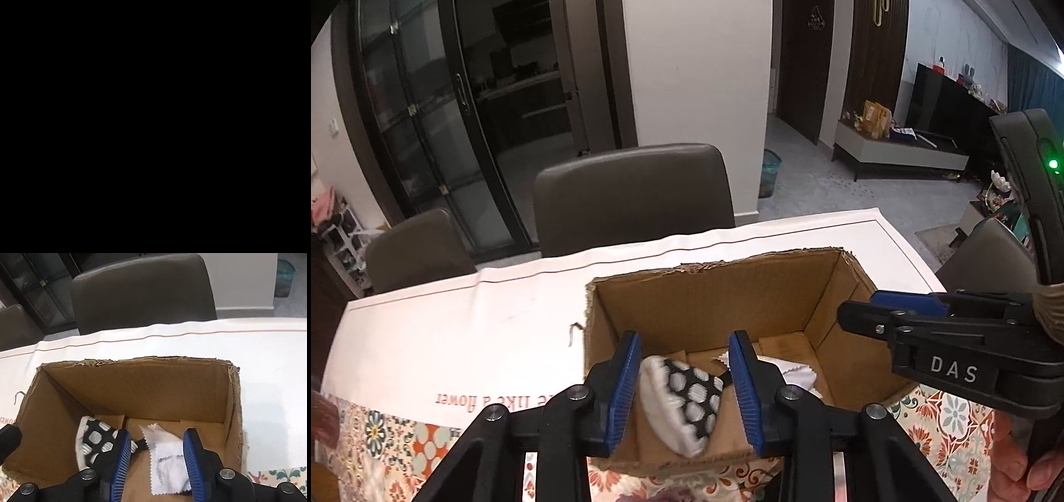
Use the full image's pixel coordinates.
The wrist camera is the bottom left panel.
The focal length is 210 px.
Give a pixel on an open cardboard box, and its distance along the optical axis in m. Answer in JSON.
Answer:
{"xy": [140, 380], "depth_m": 0.223}

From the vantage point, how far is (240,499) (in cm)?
5.9

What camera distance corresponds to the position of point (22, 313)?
548mm

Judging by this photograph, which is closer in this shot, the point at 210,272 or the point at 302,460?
the point at 302,460

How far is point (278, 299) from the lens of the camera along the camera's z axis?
53.51 inches

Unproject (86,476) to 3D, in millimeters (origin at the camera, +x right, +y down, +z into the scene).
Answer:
(-27, 40, 74)

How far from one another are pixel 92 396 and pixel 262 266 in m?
1.226

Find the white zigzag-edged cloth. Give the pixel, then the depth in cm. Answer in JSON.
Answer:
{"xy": [167, 459], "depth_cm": 26.2}

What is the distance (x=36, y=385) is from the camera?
232 millimetres

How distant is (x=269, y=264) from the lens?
953mm

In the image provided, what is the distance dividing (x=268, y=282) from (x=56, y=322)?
1.835m

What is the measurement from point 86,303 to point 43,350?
179 mm

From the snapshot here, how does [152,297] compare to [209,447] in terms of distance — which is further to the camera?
[152,297]

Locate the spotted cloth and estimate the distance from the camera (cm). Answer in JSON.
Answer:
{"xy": [97, 440], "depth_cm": 26.7}

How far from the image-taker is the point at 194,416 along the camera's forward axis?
0.272m

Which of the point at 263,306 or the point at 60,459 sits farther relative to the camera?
the point at 263,306

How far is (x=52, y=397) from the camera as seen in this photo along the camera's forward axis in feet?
0.852

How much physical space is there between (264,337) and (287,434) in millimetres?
190

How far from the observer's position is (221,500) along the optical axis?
0.064 metres

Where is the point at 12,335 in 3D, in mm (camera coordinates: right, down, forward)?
(-498, -150, 599)
